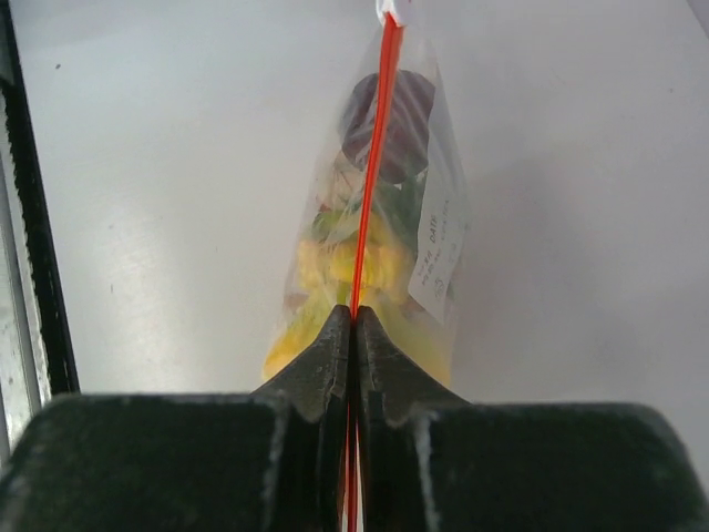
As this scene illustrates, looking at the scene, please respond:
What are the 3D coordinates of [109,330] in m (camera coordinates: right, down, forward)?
(-0.219, 0.057, 0.377)

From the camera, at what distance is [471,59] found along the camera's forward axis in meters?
0.45

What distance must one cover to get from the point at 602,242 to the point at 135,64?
49.4 centimetres

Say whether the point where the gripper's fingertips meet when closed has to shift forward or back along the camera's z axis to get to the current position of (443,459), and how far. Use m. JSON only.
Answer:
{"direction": "back", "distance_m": 0.118}

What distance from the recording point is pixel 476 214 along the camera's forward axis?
1.350 ft

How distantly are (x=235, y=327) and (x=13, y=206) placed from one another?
0.24 m

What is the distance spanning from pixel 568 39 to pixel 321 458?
538mm

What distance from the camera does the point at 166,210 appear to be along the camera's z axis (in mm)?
403

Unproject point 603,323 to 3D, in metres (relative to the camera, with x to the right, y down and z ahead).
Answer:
(0.225, 0.052, 0.393)

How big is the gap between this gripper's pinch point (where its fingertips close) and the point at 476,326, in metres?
0.27

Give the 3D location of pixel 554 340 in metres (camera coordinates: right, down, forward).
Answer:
(0.177, 0.068, 0.388)

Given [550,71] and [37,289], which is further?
[550,71]

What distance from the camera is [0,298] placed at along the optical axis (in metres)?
0.38

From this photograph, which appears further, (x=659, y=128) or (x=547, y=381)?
(x=659, y=128)

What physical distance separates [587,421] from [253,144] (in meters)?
0.42

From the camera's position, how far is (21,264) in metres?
0.39

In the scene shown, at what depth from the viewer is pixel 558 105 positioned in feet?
1.44

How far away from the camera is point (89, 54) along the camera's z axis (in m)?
0.44

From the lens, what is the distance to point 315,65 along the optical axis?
44.1 centimetres

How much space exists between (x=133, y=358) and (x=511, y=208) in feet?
1.21

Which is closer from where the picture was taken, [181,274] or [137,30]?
[181,274]

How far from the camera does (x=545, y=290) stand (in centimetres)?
39.8

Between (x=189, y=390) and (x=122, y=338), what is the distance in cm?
7.6

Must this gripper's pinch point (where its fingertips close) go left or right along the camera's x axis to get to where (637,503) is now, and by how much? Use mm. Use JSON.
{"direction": "right", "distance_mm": 21}

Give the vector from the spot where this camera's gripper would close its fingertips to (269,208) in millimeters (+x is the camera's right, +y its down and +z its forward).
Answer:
(-81, -70, 256)
